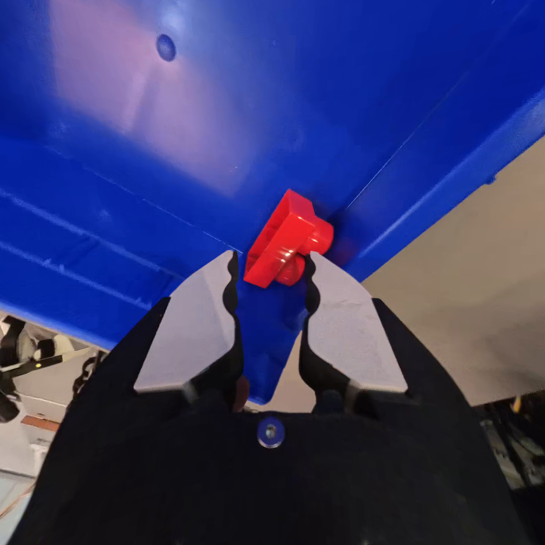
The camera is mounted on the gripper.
Depth to the surface at <482, 17>, please. In inches, please. Tell me briefly. That's 3.7 inches.
Of the surface at <81, 197> and the surface at <80, 282>, is the latter farther from the camera? Yes or no? No.
From where the camera is, is the surface at <520, 41> the more distant one compared to the surface at <273, 226>? Yes or no? No.
Please verify whether the lens is less than 7 inches from the surface at <90, 310>. Yes or no? Yes.
What's the camera depth reading for the surface at <350, 109> (inches)? Tell me briefly. 4.8 inches or so.
